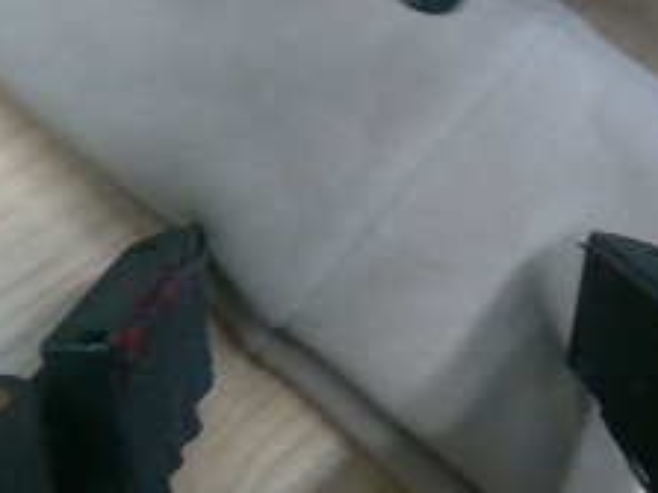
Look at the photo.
depth of the point at (208, 385)
[centimetres] 10.1 centimeters or so.
Is it the case that the point at (66, 87) is closer to the camera than the point at (146, 338)? No.
distance camera the point at (110, 482)
[centimetres] About 6.4 centimeters.
Distance between the point at (358, 476) and the point at (208, 385) please
[centimetres] It comes to 2.8 centimeters.
Depth difference? the point at (308, 45) vs. the point at (122, 343). [centimetres] Roughly 3.5 centimeters.
What's the camera's distance to the point at (358, 476) (centimetres)? Roughly 10.3 centimeters from the viewpoint.
What's the spatial distance between the point at (110, 482) and the point at (308, 45) (centimetres)? It's about 6.7 centimeters.
how far away is the point at (146, 338) from the point at (122, 343)
[centimetres] Around 0.5 centimeters.
